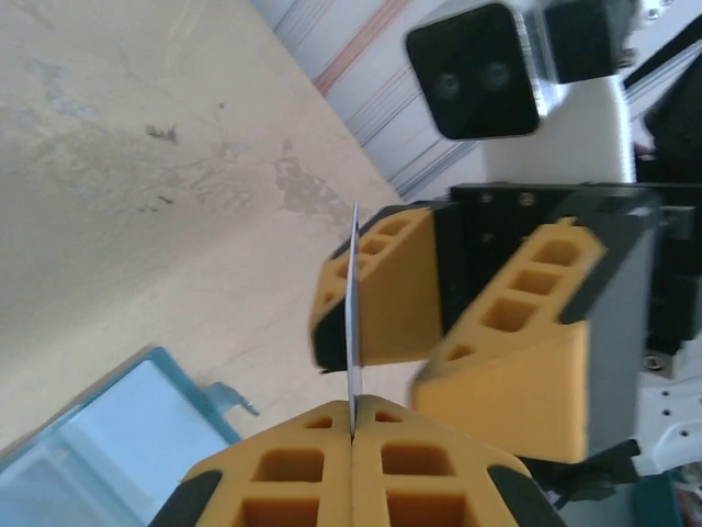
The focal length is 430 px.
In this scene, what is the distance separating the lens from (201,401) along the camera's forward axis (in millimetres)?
281

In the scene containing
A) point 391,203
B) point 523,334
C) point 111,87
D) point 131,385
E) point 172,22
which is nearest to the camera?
point 523,334

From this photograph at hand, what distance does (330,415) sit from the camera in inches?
3.25

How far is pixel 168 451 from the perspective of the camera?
251mm

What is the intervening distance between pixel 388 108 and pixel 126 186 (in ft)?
1.506

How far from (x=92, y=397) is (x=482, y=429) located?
232mm

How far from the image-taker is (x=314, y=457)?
0.071m

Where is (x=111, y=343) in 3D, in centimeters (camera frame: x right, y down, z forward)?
(-14.8, 5.2, 26.7)

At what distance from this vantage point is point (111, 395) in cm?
24.5

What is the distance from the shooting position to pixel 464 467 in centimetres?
6.3

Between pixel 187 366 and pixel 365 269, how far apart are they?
0.679 feet

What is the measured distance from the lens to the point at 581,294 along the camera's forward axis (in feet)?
0.303

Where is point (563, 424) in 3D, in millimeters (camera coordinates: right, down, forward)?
(46, 35, 91)

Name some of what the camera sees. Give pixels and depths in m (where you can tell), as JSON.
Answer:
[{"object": "blue credit card", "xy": [353, 318]}, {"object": "card holder", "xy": [100, 440], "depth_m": 0.231}]

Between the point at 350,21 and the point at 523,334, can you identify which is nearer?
the point at 523,334

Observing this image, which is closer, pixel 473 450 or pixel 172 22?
pixel 473 450

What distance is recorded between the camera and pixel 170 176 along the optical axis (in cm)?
36.7

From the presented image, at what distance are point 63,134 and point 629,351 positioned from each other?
369mm
